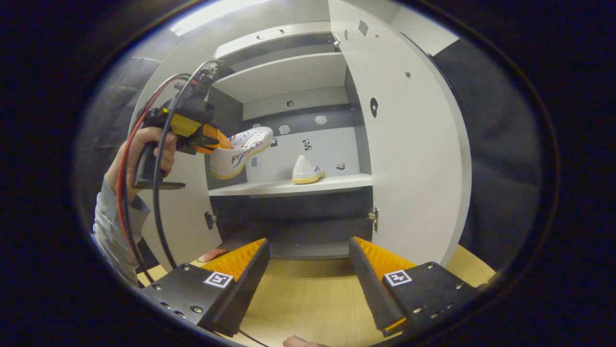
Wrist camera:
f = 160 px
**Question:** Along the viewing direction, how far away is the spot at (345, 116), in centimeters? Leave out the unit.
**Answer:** 57.5

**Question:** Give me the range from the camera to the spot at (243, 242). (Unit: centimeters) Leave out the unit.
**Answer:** 41.2

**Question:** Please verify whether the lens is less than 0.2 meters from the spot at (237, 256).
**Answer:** yes

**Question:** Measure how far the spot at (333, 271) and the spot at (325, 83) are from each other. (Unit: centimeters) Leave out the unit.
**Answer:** 78.6

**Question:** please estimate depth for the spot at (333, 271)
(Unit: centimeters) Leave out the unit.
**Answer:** 39.1

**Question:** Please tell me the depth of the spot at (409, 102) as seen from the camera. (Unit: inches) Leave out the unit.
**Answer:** 4.6

